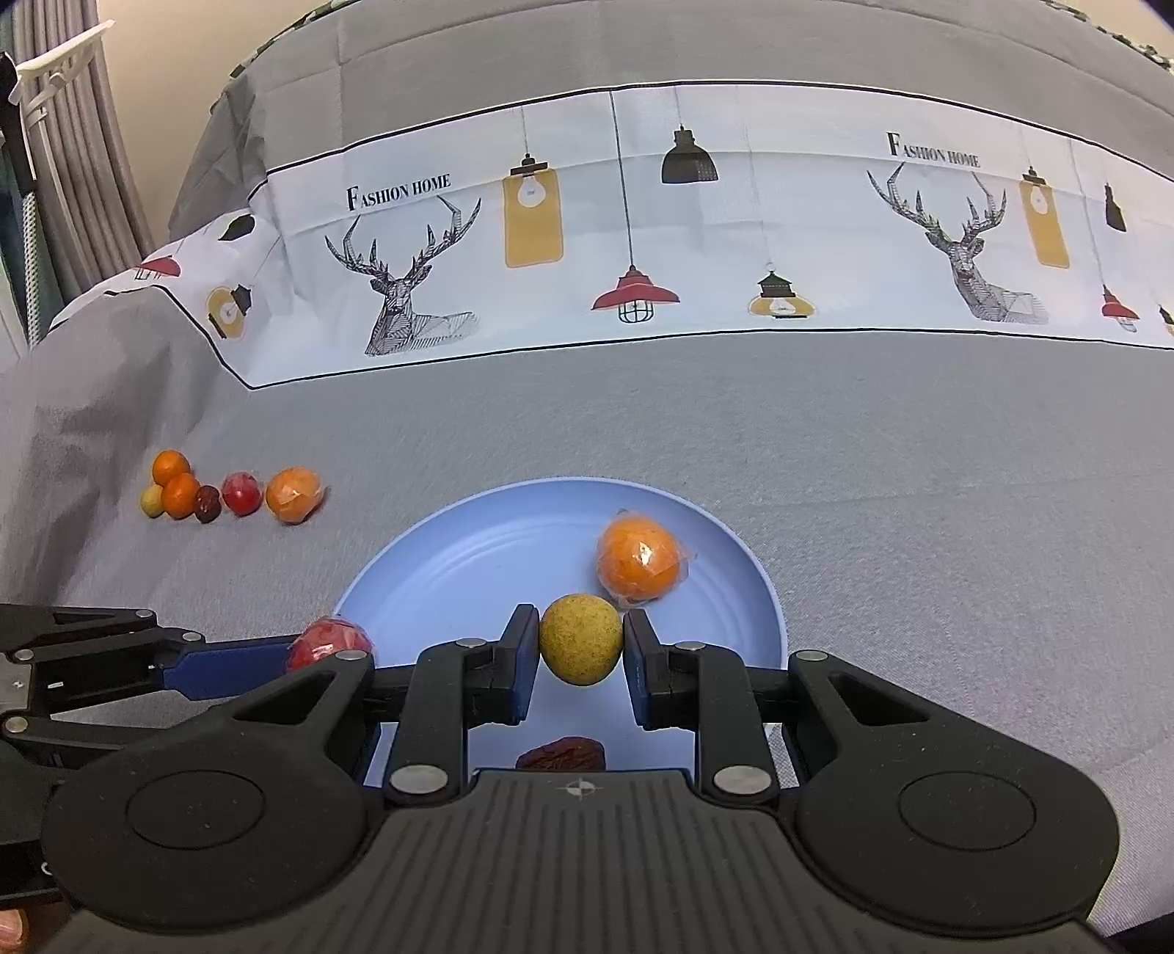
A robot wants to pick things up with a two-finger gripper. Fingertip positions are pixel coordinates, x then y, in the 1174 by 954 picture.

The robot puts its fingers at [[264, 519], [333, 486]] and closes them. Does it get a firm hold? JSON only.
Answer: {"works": true}

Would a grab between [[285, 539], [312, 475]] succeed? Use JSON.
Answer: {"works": true}

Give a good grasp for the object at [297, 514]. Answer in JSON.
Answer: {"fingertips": [[258, 521], [340, 487]]}

